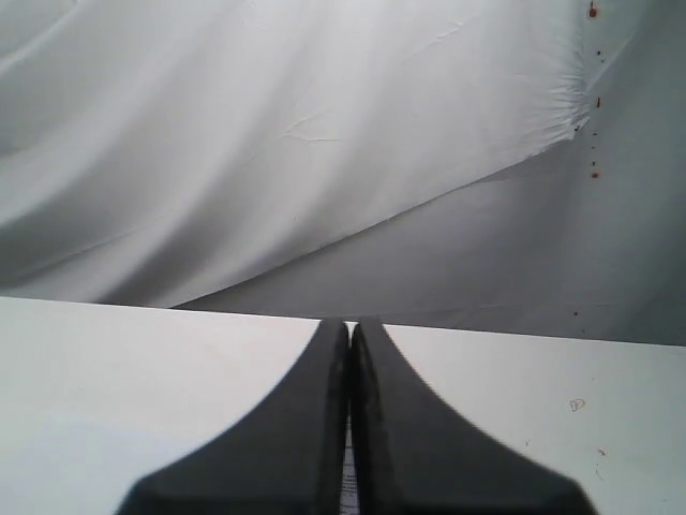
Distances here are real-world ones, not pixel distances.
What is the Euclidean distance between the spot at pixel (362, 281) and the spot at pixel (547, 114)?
452 mm
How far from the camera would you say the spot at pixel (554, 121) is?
863 mm
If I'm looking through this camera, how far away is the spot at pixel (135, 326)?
792 mm
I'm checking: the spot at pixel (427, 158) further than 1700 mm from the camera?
no
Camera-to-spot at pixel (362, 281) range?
1053 mm
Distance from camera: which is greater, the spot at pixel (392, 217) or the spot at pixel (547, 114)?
the spot at pixel (392, 217)
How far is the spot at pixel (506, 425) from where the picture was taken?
520 mm
